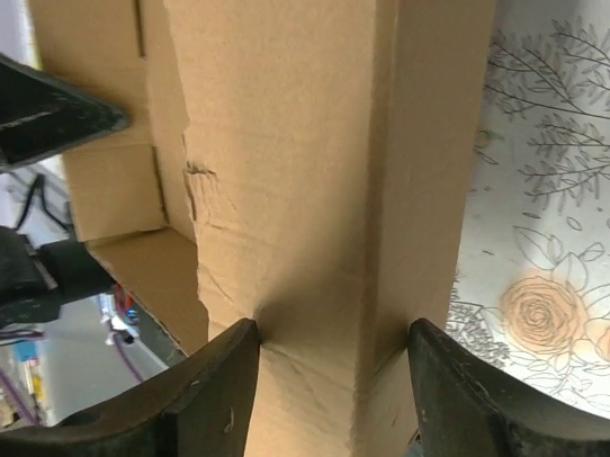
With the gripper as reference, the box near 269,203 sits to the left.
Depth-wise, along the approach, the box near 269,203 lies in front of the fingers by 1.2 cm.
